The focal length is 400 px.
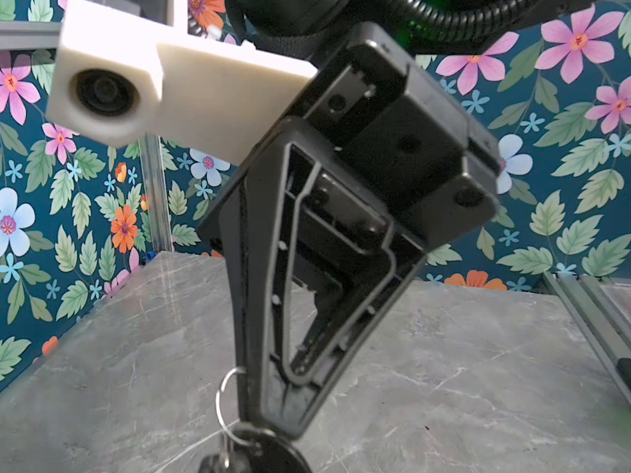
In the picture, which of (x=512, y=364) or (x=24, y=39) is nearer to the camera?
(x=24, y=39)

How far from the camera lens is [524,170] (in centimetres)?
73.0

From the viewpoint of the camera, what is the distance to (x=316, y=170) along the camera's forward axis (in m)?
0.13

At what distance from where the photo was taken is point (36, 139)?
1.663 ft

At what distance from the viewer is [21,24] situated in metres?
0.44

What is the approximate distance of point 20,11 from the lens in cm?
46.4

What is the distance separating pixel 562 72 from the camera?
673 mm

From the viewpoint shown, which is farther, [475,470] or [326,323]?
[475,470]

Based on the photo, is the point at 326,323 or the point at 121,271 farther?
the point at 121,271

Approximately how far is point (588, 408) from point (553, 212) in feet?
1.07

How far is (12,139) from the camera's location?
46.7cm

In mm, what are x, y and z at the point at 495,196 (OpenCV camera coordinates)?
(53, -11, 138)

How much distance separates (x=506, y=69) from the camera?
68.0 cm

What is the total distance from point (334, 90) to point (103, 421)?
45.1cm

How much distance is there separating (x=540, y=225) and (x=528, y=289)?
11.4 centimetres

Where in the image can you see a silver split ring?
[223, 403]

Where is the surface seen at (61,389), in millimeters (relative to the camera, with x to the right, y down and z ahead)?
(-323, 184, 450)

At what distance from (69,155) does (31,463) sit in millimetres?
416
